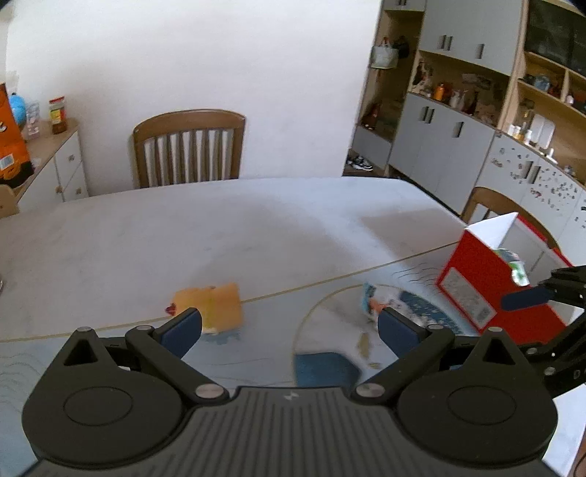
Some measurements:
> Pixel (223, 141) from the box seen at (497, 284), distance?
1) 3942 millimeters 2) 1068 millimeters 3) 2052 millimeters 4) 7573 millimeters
2
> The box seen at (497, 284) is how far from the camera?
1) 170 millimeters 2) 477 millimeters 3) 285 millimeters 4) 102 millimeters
3
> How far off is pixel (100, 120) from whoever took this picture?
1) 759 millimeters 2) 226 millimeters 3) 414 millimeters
1
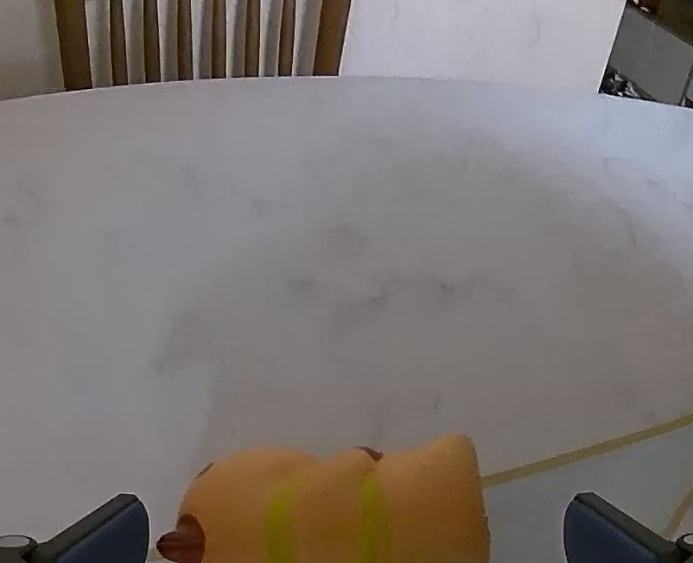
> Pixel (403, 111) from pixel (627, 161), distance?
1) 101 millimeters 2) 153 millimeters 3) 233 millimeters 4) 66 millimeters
2
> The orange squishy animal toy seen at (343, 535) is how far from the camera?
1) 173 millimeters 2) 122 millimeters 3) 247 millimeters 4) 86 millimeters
2
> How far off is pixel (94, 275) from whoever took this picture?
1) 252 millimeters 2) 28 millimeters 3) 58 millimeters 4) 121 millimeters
1
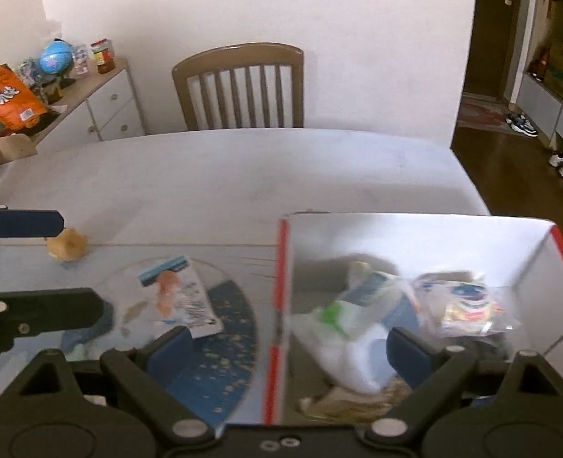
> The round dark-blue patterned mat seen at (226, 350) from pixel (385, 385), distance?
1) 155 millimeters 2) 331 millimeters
1
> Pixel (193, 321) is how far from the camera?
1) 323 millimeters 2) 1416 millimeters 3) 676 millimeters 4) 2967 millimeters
1
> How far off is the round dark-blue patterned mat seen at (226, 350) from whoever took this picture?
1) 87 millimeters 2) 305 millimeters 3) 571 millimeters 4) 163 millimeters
2
